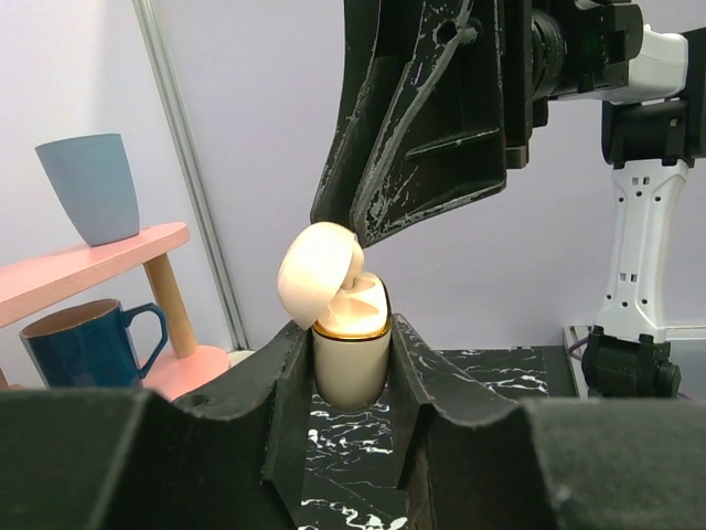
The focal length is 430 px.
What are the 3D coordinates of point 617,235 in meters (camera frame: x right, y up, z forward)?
(0.286, 0.036, 0.465)

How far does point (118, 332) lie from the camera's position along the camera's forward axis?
1.352 ft

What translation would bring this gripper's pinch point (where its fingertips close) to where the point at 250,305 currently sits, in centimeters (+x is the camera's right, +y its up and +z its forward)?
(-24.6, -6.7, 88.0)

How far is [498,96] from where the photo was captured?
16.8 cm

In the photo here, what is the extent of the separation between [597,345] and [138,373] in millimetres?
495

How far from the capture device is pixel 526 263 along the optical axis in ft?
2.616

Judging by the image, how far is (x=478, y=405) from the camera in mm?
72

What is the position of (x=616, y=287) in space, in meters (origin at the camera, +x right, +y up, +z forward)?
(0.284, -0.020, 0.462)

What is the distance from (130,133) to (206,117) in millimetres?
157

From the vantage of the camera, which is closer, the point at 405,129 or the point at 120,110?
the point at 405,129

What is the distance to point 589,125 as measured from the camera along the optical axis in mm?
696

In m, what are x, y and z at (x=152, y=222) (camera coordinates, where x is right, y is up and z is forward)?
(-0.404, 0.093, 0.857)

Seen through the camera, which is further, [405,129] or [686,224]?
[686,224]

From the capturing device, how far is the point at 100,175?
425 mm

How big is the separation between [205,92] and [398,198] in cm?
87.0

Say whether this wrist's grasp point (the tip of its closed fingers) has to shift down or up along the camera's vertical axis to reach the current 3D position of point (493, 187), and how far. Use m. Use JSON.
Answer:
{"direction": "up", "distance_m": 0.054}

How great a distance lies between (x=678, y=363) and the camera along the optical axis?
0.649 meters

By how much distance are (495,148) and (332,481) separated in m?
0.509

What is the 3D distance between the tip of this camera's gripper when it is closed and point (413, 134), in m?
0.072

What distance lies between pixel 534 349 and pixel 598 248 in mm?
210

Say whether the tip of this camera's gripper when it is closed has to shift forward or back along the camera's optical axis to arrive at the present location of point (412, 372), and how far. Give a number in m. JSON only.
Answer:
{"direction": "back", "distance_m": 0.057}

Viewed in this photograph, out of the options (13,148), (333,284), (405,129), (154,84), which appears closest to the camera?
(333,284)

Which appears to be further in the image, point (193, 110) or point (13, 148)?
point (193, 110)

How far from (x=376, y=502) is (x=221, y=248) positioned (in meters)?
0.678

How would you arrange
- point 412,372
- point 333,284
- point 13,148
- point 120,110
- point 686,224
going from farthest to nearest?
point 120,110, point 686,224, point 13,148, point 333,284, point 412,372

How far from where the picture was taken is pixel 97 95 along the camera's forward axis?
754 millimetres

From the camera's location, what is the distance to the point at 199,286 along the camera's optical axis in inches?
38.25
